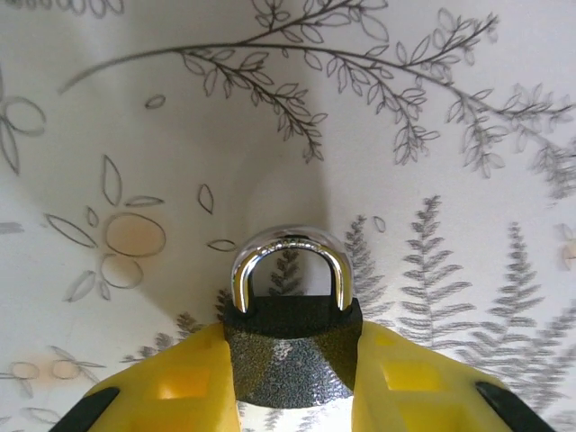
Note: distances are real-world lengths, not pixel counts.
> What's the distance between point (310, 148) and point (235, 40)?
0.026 m
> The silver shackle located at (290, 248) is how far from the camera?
0.080 m
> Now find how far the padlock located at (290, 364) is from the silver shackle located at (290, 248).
0.028 m
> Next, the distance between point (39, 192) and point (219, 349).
0.050 m
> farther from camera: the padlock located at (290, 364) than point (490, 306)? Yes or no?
no
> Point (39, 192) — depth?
0.071 m
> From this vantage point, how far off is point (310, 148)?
0.077 m
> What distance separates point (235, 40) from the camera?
0.066 m
